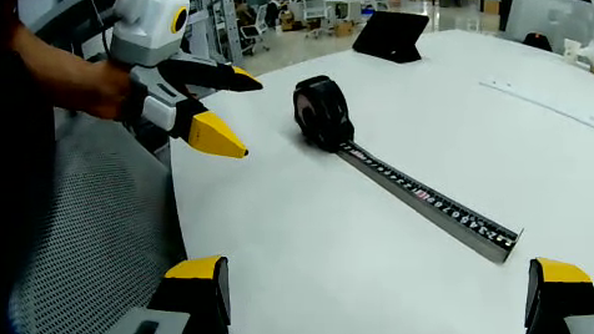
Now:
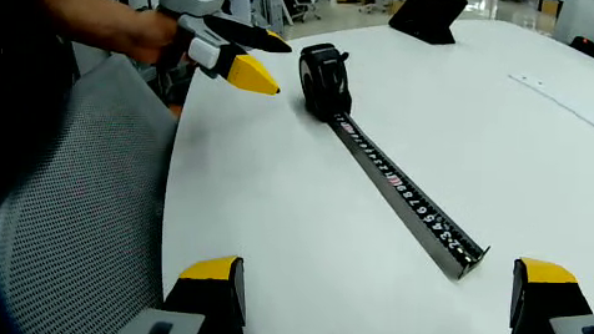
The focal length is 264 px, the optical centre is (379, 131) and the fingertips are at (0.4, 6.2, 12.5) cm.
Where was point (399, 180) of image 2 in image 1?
[426, 193]
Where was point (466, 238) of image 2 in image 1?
[500, 228]
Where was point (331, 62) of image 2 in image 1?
[332, 93]
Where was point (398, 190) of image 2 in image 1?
[429, 202]
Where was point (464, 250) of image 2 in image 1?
[503, 238]
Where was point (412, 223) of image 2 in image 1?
[451, 228]
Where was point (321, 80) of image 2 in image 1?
[325, 112]
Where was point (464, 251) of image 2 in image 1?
[503, 238]
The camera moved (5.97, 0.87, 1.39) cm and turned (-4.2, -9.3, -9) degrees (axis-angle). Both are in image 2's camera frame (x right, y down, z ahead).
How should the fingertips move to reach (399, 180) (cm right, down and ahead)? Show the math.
In image 1: (426, 193)
Lens distortion: small
Without the rotation = (426, 193) rotated by (4.2, 9.3, 9) degrees = (461, 185)
Shift in x = 461 − 399 = 62 px
Pixels from centre = 461 − 379 = 82 px
Depth = (focal length × move right − pixels from centre × move ahead) / shift = (264 × 5.97 − 82 × 1.39) / 62 = (1576.08 − 113.98) / 62 = 1462.1 / 62 = 23.6 cm
Right of the camera = (x − centre x) × depth / focal length = (399 − 379) × 23.6 / 264 = 1.8 cm
Down from the camera = (y − centre y) × depth / focal length = (180 − 131) × 23.6 / 264 = 4.4 cm
Offset = (right, down, depth) − fingertips = (1.8, 4.4, 23.6) − (0.4, 6.2, 12.5) = (1.4, -1.8, 11.1) cm
Between the fingers? no
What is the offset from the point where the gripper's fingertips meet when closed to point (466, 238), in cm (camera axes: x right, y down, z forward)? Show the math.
In image 1: (500, 228)
Lens distortion: too large to triangulate
Estimated depth ≈ 17.6 cm
Right of the camera ≈ 6.3 cm
Down from the camera ≈ 7.9 cm
Offset = (right, down, depth) − fingertips = (6.3, 7.9, 17.6) − (0.4, 6.2, 12.5) = (5.9, 1.7, 5.1) cm
Between the fingers? no
